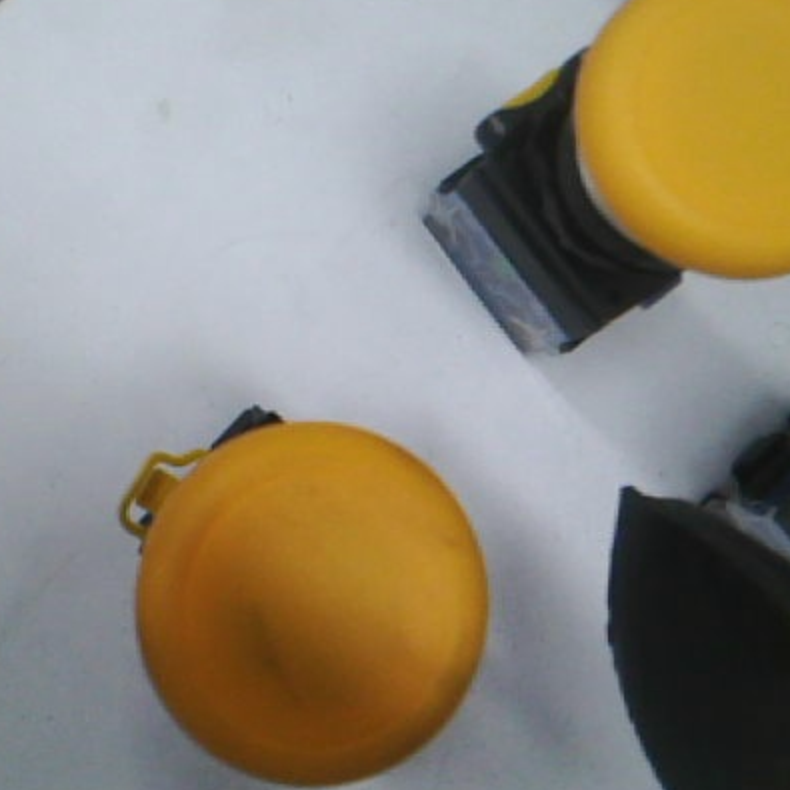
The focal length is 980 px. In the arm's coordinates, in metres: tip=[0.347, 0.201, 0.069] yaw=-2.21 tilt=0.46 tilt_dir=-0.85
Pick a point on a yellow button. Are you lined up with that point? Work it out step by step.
Yellow button: at (737, 115)
Spot straight below the gripper: (292, 625)
Error right in the image ≈ 0.049 m
Error up in the image ≈ 0.061 m
Image right, in the arm's axes = (cos(yaw), sin(yaw)) = (cos(-2.21), sin(-2.21)) = (-0.597, -0.803)
Image up, in the arm's axes = (-sin(yaw), cos(yaw)) = (0.803, -0.597)
Move = error right × image right + error up × image up = 0.049 × (-0.597, -0.803) + 0.061 × (0.803, -0.597) = (0.020, -0.076) m
Target = tip + move = (0.347, 0.201) + (0.020, -0.076) = (0.367, 0.125) m
Distance to move = √(0.020² + (-0.076)²) = 0.079 m
Lined up (within 0.02 m)? 0.079 ≥ 0.02, so no
